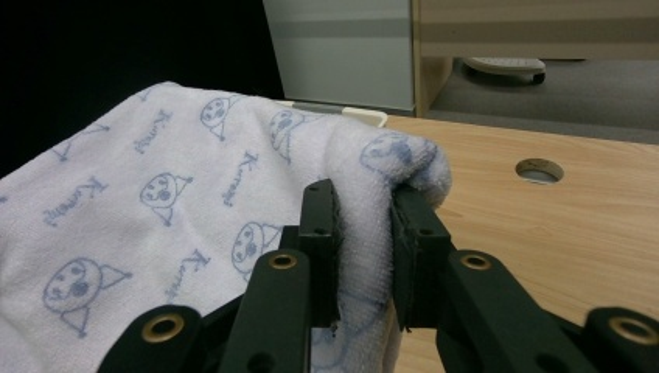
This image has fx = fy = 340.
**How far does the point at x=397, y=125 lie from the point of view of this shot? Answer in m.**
roughly 0.530 metres

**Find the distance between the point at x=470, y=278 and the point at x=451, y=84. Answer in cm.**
roughly 194.9 centimetres

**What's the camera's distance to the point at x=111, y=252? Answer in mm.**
roughly 133 millimetres

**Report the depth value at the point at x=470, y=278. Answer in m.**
roughly 0.064 metres

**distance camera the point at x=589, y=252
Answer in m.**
roughly 0.304 metres

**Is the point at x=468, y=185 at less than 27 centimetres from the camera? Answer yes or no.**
no

